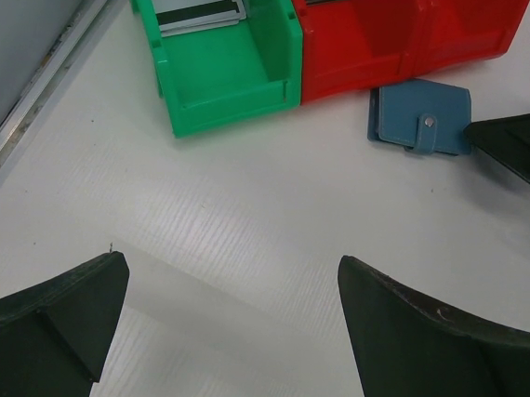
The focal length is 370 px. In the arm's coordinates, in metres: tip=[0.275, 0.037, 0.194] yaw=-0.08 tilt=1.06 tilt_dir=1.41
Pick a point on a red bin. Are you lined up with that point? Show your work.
Red bin: at (362, 39)
Where the gripper would land if lowered vertically: (208, 271)
Gap right in the picture: about 0.157 m
Gap up in the picture: about 0.247 m
Picture right, in the arm's axes = (cos(yaw), sin(yaw)) = (cos(-0.08), sin(-0.08)) = (0.997, -0.080)
Picture up, in the arm's axes = (-sin(yaw), cos(yaw)) = (0.080, 0.997)
Move = gap right * picture right + gap up * picture up = 0.157 * (0.997, -0.080) + 0.247 * (0.080, 0.997) = (0.176, 0.234) m
Goal = tip + move = (0.275, 0.037) + (0.176, 0.234) = (0.451, 0.271) m
Distance to move = sqrt(0.176^2 + 0.234^2) = 0.293 m
Lined up (within 0.02 m)? 0.293 >= 0.02, so no
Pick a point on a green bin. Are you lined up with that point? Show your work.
Green bin: at (221, 76)
Where the gripper would land if lowered vertically: (208, 271)
Gap right in the picture: about 0.008 m
Gap up in the picture: about 0.190 m
Picture right, in the arm's axes = (cos(yaw), sin(yaw)) = (cos(-0.08), sin(-0.08)) = (0.997, -0.080)
Picture up, in the arm's axes = (-sin(yaw), cos(yaw)) = (0.080, 0.997)
Move = gap right * picture right + gap up * picture up = 0.008 * (0.997, -0.080) + 0.190 * (0.080, 0.997) = (0.023, 0.189) m
Goal = tip + move = (0.275, 0.037) + (0.023, 0.189) = (0.298, 0.226) m
Distance to move = sqrt(0.023^2 + 0.189^2) = 0.190 m
Lined up (within 0.02 m)? 0.190 >= 0.02, so no
